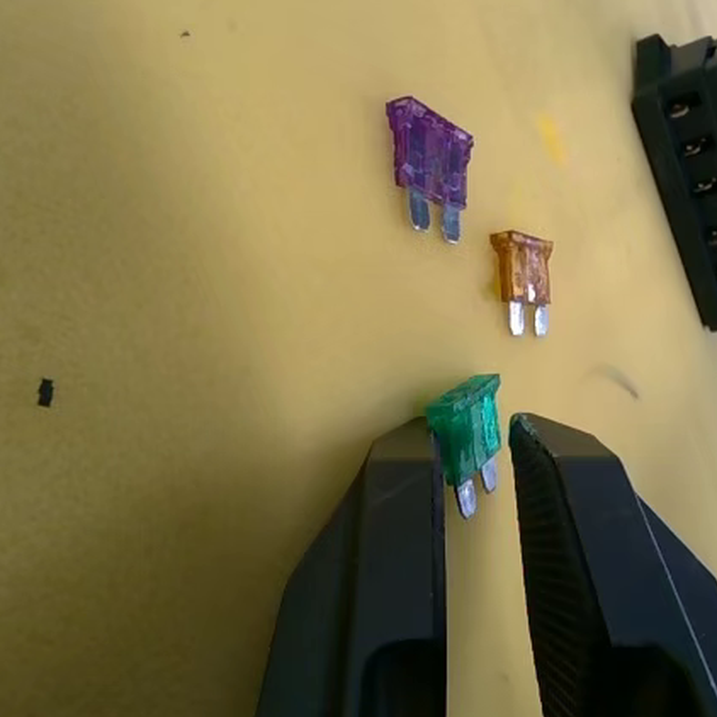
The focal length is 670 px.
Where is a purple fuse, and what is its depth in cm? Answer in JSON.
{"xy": [432, 150], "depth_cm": 11.1}
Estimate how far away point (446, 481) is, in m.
0.096
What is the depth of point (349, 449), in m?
0.092
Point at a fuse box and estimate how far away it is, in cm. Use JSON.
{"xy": [711, 186], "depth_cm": 23.0}
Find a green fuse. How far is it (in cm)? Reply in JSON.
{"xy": [466, 429], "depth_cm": 9.8}
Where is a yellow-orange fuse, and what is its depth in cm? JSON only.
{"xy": [522, 269], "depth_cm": 13.5}
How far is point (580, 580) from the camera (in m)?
0.063
